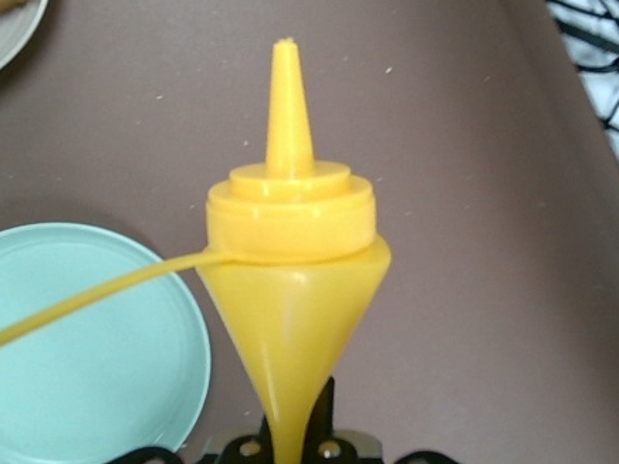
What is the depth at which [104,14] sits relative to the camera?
0.387m

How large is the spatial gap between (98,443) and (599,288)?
1.420 ft

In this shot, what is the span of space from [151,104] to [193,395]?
21.2 centimetres

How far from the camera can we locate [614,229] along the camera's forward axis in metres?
0.480

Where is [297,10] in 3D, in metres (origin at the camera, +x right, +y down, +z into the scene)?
(-0.009, -0.168, 0.409)

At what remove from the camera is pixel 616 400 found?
499 mm

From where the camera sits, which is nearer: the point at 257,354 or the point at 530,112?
the point at 257,354

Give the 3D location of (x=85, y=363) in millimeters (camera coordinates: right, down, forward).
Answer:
(-159, 94, 404)

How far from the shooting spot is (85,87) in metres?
0.390

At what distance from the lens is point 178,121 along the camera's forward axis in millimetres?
403

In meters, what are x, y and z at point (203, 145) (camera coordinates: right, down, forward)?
(-0.078, -0.064, 0.409)

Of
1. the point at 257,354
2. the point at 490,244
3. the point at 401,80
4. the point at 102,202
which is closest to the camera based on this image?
the point at 257,354

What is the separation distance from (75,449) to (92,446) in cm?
1.1

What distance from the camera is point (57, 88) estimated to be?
15.23 inches

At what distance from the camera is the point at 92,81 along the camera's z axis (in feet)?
1.281

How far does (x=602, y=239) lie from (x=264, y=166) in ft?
1.463

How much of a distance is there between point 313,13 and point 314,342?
0.350 m

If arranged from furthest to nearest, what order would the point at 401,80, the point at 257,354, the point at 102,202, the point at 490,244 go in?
the point at 490,244 > the point at 401,80 > the point at 102,202 > the point at 257,354

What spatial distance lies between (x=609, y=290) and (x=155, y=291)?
0.393m

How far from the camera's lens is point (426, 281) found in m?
0.452

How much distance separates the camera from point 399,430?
0.462 meters

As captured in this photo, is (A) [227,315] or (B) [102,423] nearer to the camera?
(A) [227,315]

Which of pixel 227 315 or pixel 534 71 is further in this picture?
pixel 534 71
